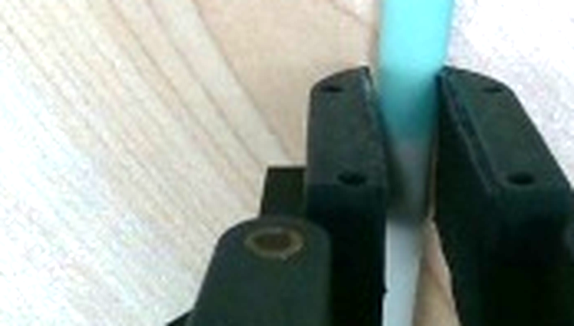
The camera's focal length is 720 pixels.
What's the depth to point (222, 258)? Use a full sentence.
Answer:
The depth of point (222, 258) is 2.7 inches.
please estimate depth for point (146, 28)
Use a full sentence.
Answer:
Point (146, 28) lies at roughly 4.4 inches from the camera.
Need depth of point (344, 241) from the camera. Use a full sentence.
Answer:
Point (344, 241) is at a depth of 3.0 inches.
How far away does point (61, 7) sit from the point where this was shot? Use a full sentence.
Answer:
From where the picture was taken, point (61, 7) is about 4.4 inches away.
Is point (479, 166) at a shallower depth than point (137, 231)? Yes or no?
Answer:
yes
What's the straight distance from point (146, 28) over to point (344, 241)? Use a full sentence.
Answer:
The actual distance between point (146, 28) and point (344, 241) is close to 2.1 inches.
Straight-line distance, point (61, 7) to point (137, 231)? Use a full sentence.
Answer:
Measured in 3D, the distance from point (61, 7) to point (137, 231) is 1.5 inches.
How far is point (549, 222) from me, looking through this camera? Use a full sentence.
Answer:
Point (549, 222) sits 2.8 inches from the camera.
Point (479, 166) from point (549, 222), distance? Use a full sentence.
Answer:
The distance of point (479, 166) from point (549, 222) is about 0.4 inches.
